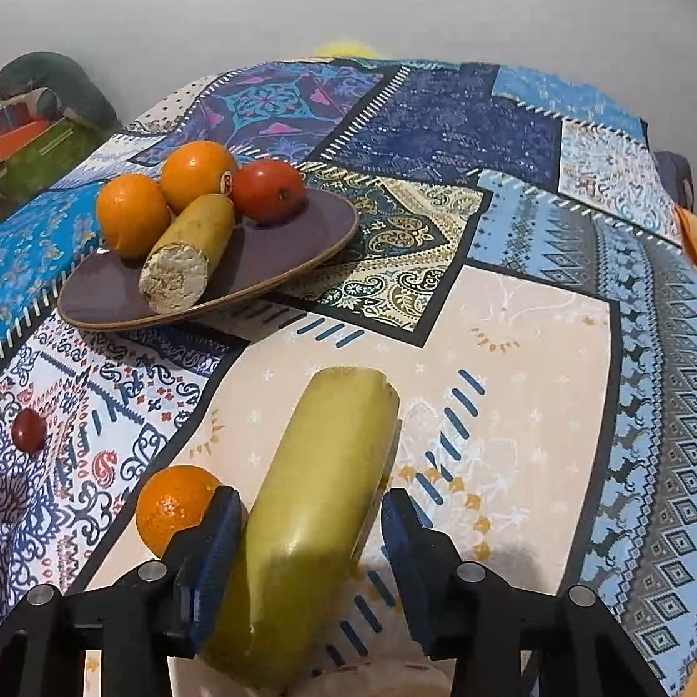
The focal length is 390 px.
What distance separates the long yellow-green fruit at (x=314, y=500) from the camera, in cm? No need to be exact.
around 11 cm
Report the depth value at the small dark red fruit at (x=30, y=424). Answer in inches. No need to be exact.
around 7 in
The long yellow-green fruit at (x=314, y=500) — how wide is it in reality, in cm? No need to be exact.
around 3 cm
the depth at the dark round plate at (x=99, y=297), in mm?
around 212 mm
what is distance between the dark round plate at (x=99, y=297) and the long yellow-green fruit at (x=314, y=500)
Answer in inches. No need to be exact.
around 8 in
